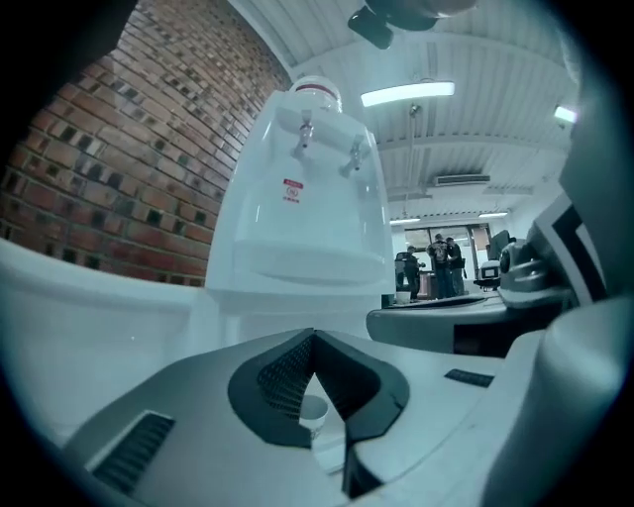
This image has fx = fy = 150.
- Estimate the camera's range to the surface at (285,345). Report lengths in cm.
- 7.8 cm
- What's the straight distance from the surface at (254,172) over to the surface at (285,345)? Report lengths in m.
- 0.208 m
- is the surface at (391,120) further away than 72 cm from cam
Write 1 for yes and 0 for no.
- 1
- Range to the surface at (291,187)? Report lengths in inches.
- 8.9 in
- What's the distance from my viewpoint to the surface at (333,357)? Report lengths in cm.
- 7.8 cm
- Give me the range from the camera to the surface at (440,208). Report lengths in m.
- 3.696 m
